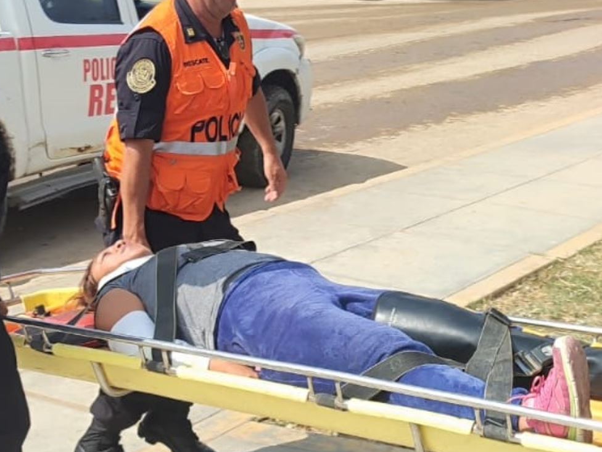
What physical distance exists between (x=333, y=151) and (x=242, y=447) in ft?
21.4

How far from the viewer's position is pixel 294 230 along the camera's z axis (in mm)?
7289

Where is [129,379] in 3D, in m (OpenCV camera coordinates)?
(-0.51, 0.46, 3.34)

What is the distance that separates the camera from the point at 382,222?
7468 mm

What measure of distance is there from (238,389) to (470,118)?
978cm

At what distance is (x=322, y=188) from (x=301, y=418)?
6.10 meters

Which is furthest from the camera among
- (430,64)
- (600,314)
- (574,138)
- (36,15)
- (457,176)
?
(430,64)

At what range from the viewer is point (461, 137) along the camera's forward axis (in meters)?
11.4

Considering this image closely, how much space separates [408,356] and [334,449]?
119 cm

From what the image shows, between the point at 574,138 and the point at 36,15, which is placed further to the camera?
the point at 574,138

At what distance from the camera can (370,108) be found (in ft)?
42.8

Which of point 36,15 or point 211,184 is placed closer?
point 211,184

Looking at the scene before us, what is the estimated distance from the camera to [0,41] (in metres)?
6.87

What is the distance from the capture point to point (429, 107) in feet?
43.3

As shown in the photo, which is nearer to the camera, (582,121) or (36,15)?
(36,15)

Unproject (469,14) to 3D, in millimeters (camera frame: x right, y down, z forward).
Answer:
(4241, -5318, 27536)

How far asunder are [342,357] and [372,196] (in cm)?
496

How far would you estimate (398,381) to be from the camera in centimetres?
312

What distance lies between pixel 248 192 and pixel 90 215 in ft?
4.12

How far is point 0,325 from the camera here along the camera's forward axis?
3165mm

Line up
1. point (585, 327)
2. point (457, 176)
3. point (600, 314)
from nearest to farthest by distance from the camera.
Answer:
point (585, 327), point (600, 314), point (457, 176)

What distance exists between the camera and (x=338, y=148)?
35.3 feet

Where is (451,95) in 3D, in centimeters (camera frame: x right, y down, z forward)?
(194, -168, 1410)
